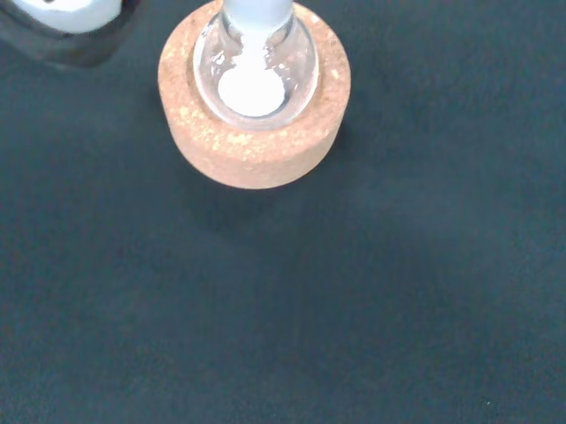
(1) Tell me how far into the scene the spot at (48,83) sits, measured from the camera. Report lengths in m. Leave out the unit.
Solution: 0.245
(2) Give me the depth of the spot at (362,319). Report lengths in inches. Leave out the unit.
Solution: 8.7
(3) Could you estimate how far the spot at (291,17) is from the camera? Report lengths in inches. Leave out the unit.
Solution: 7.8
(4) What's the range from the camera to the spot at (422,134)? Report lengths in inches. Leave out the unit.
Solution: 9.9
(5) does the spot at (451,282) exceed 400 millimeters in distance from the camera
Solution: No
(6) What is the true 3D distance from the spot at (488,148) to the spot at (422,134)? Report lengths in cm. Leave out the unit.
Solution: 3.1
